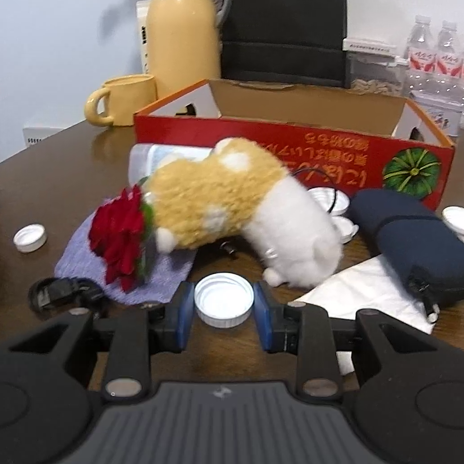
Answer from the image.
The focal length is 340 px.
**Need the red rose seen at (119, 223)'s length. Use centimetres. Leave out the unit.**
5.9

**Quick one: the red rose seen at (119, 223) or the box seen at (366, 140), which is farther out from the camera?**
box

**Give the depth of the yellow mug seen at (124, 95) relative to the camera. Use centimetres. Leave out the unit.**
52.0

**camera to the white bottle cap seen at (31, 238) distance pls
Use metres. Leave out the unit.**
0.254

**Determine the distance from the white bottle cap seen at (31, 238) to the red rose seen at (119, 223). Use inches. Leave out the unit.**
4.8

